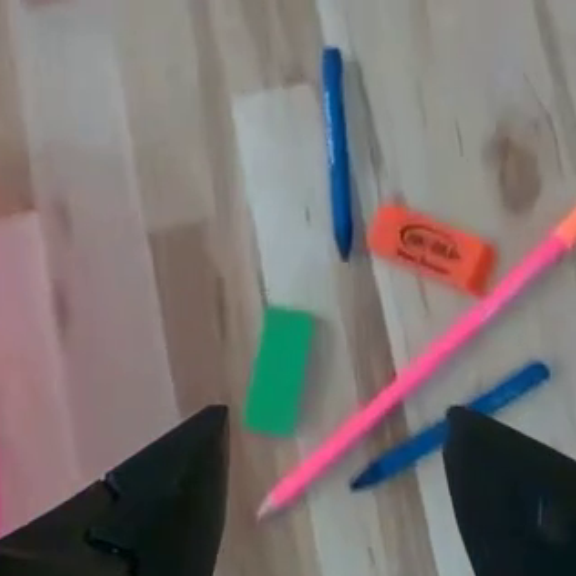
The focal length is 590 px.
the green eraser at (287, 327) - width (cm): 2.0
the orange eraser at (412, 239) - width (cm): 2.1
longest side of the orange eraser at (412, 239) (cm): 4.9
